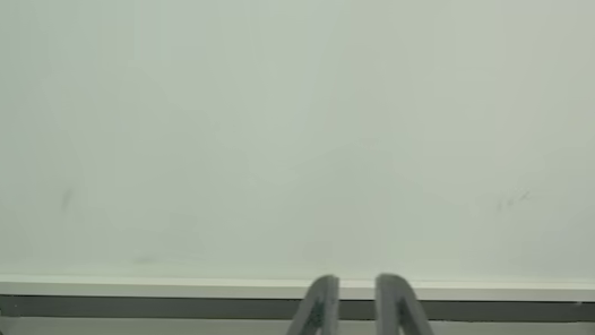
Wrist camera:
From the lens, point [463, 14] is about 61.5 centimetres away.
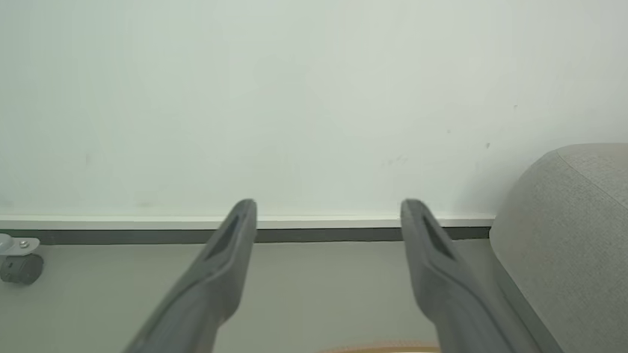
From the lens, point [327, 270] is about 74.7 centimetres away.
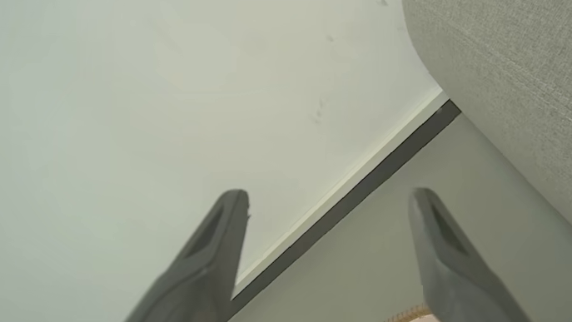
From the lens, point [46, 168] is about 72.5 centimetres away.
